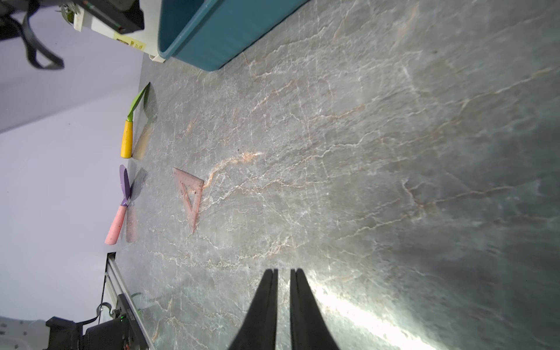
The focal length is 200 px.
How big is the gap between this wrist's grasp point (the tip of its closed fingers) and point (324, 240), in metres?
0.059

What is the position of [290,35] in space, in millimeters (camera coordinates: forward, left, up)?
(189, -9, 121)

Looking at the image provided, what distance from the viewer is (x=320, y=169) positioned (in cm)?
15.3

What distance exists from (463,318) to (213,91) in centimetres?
31.0

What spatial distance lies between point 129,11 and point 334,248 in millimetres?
231

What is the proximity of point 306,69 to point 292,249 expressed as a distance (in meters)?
0.144

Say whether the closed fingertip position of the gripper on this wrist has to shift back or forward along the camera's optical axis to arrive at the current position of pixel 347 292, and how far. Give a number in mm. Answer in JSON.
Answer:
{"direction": "forward", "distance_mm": 36}

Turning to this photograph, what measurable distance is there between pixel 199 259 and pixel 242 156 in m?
0.143

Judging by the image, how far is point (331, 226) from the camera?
0.143 meters

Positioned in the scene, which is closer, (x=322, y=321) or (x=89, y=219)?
(x=322, y=321)

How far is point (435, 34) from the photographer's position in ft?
0.371

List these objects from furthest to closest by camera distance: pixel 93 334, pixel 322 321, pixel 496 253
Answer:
pixel 93 334
pixel 496 253
pixel 322 321

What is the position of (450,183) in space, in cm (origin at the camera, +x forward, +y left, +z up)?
(10.2, -8.9, -0.6)

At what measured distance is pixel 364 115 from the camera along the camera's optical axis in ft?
0.444

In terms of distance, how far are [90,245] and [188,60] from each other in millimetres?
657

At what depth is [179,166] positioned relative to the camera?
0.328 m

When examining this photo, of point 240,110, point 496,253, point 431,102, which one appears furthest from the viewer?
point 240,110

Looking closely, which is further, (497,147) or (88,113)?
(88,113)

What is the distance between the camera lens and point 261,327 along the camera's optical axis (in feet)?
0.200

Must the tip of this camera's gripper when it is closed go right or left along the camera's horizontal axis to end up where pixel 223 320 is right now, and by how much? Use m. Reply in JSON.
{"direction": "left", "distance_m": 0.063}

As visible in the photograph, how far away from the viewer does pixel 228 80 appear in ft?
0.837

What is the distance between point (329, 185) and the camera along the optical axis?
14.7 centimetres

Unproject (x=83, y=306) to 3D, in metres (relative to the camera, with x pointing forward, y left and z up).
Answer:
(0.579, 0.585, -0.375)

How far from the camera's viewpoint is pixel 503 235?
89mm

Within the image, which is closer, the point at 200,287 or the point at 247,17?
the point at 247,17

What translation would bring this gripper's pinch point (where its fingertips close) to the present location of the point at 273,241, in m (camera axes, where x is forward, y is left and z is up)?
(0.082, 0.007, -0.009)

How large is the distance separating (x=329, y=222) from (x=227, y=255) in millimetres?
132
